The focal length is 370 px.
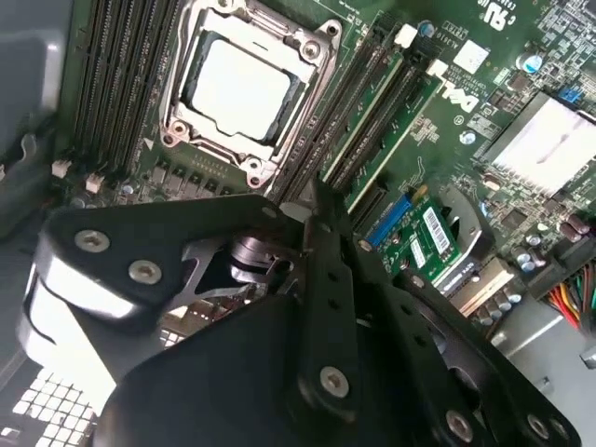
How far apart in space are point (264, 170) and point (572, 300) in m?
0.202

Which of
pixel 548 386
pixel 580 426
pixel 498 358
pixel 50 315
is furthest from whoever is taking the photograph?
pixel 548 386

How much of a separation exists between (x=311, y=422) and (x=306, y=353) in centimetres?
1.2

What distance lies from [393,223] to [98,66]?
18.7cm

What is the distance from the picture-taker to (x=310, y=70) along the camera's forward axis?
0.603 ft

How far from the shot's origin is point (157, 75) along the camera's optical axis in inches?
7.72

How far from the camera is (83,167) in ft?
0.710

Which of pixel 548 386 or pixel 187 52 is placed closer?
pixel 187 52

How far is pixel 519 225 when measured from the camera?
23.1 centimetres

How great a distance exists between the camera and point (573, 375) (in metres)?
0.214

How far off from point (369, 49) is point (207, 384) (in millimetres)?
171

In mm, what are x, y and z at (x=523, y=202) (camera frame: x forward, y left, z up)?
(223, -139, 11)

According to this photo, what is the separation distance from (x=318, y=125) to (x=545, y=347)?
0.668 ft

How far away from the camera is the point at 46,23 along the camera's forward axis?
172 millimetres

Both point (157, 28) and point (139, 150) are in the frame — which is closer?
point (157, 28)

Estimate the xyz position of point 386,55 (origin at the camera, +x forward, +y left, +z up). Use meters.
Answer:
(0.180, -0.044, 0.081)

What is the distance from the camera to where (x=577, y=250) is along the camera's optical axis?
22.1 cm

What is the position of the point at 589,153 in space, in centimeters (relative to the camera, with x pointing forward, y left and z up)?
(19.1, -15.4, 3.5)

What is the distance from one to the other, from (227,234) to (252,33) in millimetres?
120

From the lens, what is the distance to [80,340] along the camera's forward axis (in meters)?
0.070

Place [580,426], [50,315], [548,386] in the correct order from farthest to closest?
[548,386] → [580,426] → [50,315]

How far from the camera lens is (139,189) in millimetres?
236

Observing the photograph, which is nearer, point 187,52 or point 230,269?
point 230,269
